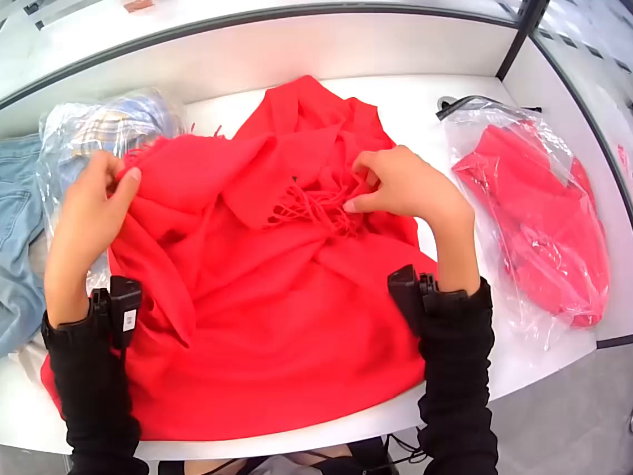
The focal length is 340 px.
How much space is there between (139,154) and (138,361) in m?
0.218

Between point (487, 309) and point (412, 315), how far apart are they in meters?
0.078

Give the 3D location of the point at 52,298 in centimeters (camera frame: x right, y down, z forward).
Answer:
(-19.7, 4.5, 19.9)

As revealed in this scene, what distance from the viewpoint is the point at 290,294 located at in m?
0.354

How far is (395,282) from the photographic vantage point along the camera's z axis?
12.75 inches

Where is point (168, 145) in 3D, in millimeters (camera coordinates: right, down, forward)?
(-142, -94, 308)

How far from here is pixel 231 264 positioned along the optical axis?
13.70 inches

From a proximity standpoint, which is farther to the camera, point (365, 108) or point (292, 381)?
point (365, 108)

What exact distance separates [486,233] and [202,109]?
0.434m

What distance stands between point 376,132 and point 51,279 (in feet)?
1.390

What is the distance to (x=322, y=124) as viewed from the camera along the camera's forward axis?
17.17 inches

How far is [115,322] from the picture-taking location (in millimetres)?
255

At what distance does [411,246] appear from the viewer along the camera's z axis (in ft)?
1.272

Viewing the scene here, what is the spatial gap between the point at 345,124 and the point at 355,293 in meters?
0.211

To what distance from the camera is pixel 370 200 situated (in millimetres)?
324

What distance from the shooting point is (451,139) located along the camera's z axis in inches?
18.49

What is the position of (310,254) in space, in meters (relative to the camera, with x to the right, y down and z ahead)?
(-0.006, 0.018, 0.365)

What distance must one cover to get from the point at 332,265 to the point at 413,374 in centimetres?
16.0

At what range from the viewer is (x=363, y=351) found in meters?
0.355
